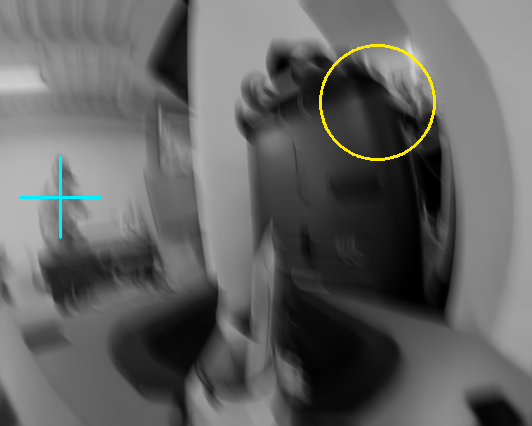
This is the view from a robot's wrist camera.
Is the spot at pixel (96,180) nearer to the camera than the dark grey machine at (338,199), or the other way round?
dark grey machine at (338,199)
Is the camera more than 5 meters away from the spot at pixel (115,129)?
No.
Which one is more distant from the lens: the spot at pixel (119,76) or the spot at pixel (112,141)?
spot at pixel (112,141)
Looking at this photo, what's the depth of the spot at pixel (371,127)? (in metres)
0.382
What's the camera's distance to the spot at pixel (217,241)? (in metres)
0.765
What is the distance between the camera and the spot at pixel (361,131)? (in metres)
0.392
